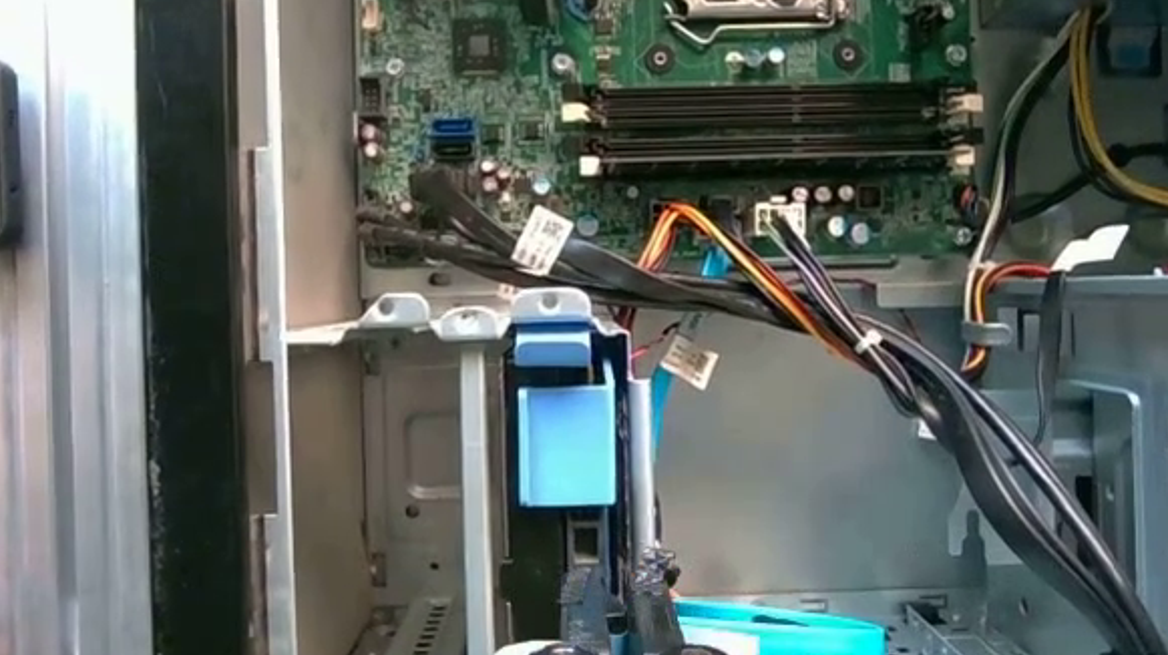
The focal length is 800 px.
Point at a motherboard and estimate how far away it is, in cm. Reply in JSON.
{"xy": [632, 7], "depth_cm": 31.3}
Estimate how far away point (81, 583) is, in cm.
33.0
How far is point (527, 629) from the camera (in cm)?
17.7
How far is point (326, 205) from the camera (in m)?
0.270
